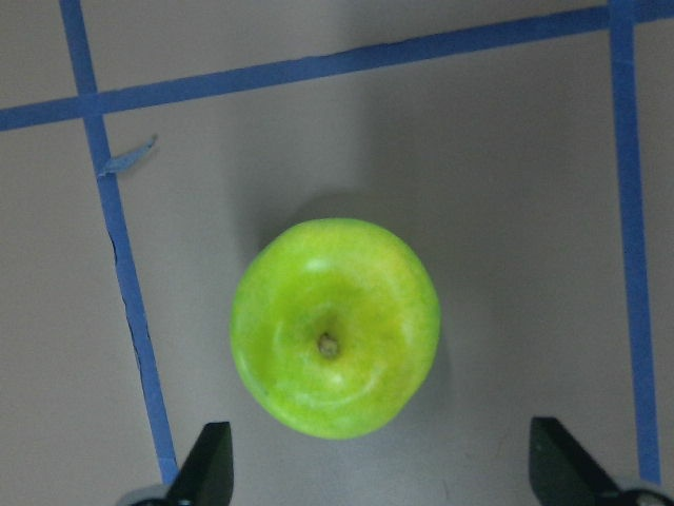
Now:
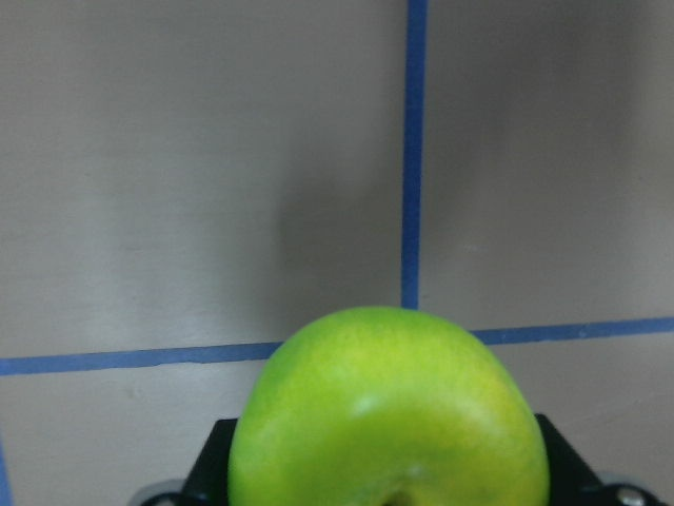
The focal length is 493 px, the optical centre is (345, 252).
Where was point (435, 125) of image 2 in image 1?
out of view
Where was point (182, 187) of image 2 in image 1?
out of view
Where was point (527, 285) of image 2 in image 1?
out of view
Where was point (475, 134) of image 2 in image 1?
out of view
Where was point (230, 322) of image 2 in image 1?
out of view
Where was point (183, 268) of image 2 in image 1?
out of view
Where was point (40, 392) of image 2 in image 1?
out of view
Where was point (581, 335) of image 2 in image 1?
out of view
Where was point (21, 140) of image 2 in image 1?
out of view
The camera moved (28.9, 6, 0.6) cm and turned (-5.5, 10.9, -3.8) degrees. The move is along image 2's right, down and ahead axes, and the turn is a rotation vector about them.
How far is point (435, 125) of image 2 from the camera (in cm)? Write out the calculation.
Match in image 1: out of view, so can't triangulate
Depth ~ 26.8 cm
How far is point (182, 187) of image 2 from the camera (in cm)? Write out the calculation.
Match in image 1: out of view, so can't triangulate
Depth ~ 26.5 cm
